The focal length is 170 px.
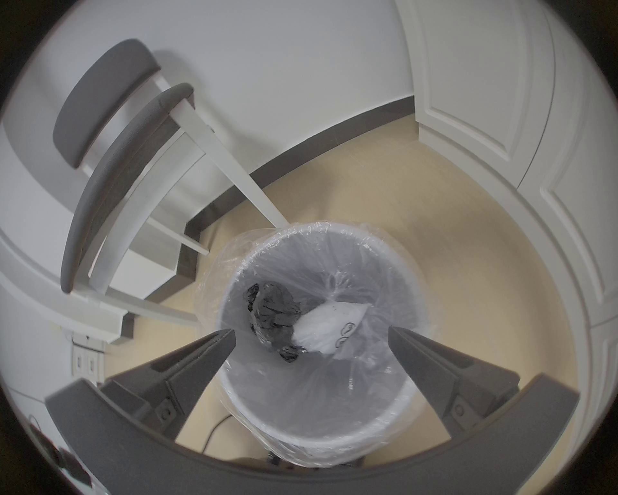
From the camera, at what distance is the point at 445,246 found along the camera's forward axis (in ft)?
1.077

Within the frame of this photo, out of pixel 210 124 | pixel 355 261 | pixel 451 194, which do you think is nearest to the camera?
pixel 355 261

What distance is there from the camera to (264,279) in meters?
0.219

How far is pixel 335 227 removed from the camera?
178mm

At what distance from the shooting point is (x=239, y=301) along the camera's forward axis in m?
0.202

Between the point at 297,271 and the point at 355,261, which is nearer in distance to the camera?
the point at 355,261

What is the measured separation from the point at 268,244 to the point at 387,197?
0.401 metres

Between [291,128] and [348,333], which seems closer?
[348,333]

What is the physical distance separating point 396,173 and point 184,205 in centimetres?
86.1

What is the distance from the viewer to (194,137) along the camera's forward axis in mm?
154

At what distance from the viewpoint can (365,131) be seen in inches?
25.24

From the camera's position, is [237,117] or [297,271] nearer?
[297,271]

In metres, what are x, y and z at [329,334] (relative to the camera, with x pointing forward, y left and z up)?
(0.218, -0.029, -0.120)

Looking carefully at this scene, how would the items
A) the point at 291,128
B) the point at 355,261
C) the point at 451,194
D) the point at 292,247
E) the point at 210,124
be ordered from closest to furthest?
the point at 355,261 → the point at 292,247 → the point at 451,194 → the point at 210,124 → the point at 291,128

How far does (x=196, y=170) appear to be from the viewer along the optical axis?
54.5 cm

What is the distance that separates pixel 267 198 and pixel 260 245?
104 mm

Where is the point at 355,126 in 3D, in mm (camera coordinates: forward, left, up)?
(614, -204, 533)

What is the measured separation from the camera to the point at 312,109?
51.8cm

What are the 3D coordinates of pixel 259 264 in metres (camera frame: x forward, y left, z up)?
(0.211, 0.064, -0.020)

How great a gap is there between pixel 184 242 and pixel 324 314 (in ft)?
2.066

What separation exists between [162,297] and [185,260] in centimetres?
26.4

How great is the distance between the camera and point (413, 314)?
0.399 ft

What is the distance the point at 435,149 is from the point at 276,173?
63.5 cm
